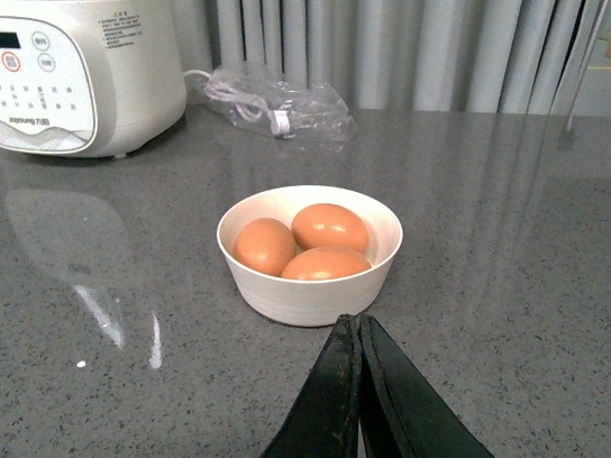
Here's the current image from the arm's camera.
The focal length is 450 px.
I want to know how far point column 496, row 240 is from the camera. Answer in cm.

From the lens, point column 496, row 240 is about 36.7cm away.

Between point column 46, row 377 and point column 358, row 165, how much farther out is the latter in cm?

The offset in depth of point column 358, row 165 relative to point column 46, row 377 is 26.2cm.

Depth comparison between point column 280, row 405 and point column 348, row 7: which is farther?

Comparing how far point column 280, row 405 and point column 348, row 7 are from the camera, the farther is point column 348, row 7.

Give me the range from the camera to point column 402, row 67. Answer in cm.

The range from the camera to point column 402, row 67 is 69.5cm.

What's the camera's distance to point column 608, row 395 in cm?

The distance between the camera and point column 608, row 395 comes out to 23.4cm.

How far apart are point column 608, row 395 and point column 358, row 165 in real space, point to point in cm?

The estimated distance from point column 358, row 165 to point column 608, row 395 is 33.3cm.

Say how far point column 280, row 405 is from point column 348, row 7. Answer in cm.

The distance of point column 280, row 405 from point column 348, row 7 is about 59.5cm.

